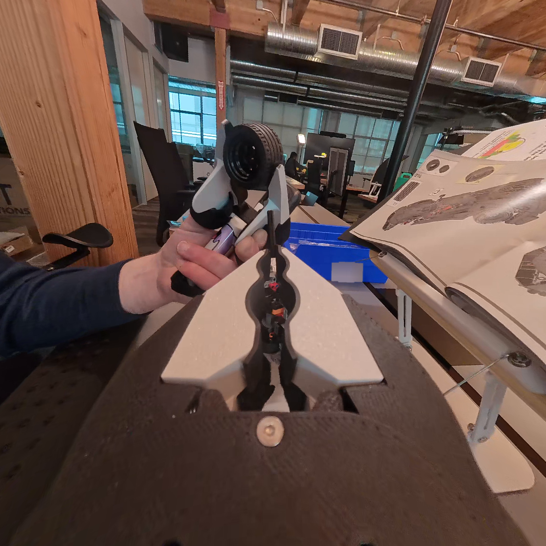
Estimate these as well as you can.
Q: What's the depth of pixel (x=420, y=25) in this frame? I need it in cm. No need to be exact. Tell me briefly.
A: It's 419cm away.
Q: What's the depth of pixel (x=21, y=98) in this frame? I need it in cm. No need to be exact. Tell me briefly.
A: Pixel (x=21, y=98) sits about 49cm away.
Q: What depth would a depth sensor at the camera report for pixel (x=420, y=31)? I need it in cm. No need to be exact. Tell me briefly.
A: About 423cm.
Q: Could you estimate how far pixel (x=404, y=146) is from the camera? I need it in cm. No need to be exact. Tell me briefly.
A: It's roughly 94cm from the lens.
